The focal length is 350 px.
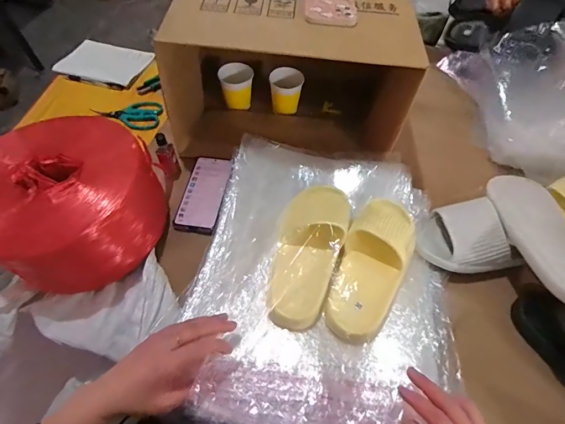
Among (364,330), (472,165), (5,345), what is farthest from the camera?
(472,165)

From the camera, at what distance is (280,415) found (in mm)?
437

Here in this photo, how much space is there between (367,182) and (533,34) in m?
0.495

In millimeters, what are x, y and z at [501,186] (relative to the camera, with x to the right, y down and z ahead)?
(385, -44, 605)

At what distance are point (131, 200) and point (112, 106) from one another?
44.3 centimetres

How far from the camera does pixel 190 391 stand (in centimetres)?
41.5

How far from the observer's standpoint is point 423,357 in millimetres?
458

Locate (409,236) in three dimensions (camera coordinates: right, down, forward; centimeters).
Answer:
(19.5, 3.7, 53.2)

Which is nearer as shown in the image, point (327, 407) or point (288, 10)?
point (327, 407)

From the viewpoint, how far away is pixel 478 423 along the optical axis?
14.61 inches

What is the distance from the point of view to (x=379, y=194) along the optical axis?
2.076ft

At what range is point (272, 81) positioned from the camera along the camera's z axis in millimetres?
741

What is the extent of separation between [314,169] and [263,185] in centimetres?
10.8

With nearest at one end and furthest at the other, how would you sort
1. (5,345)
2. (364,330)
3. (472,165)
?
(364,330) → (5,345) → (472,165)

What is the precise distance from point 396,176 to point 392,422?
1.280ft

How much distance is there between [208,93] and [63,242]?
45.5 cm

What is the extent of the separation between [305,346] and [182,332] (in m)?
0.164

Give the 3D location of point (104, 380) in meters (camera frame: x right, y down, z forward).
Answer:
(-0.207, 0.196, 0.411)

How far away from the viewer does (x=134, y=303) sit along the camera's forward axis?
529mm

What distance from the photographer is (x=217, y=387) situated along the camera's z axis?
44.6 centimetres

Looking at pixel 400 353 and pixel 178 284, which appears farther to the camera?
pixel 178 284

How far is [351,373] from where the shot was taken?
0.456 m

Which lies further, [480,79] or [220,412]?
[480,79]
